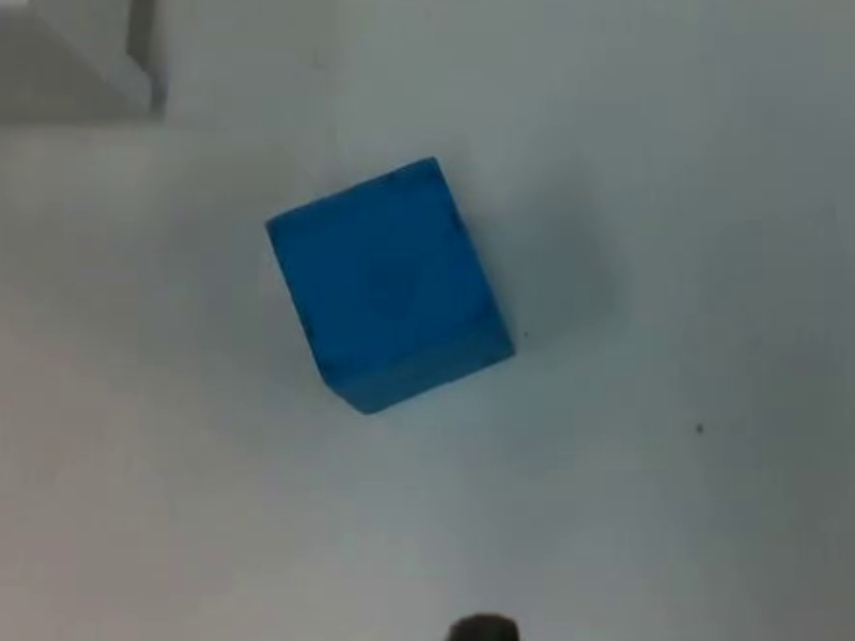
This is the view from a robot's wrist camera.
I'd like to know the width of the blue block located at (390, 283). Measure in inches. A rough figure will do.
2
